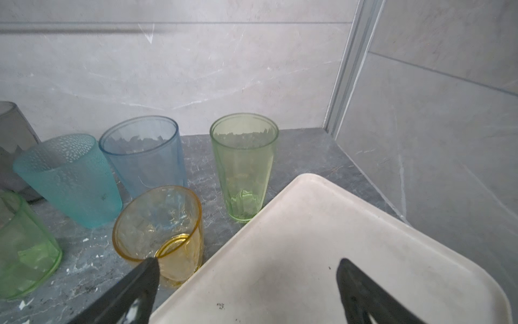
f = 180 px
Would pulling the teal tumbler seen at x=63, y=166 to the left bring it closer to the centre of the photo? No.
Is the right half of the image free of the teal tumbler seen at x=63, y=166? Yes.
